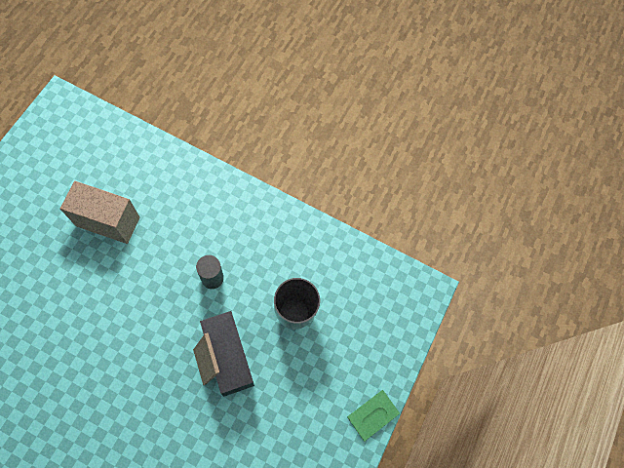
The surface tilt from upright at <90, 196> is 90 degrees.
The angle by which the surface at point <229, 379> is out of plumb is 90 degrees.
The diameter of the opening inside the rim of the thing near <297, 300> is 7 cm.
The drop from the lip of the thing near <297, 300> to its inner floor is 12 cm.
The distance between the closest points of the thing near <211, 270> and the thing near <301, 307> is 11 cm.
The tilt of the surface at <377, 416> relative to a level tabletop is 0 degrees.
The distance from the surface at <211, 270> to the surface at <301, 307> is 19 cm.
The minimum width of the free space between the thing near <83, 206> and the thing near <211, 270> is 16 cm.
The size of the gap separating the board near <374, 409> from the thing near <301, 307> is 18 cm.
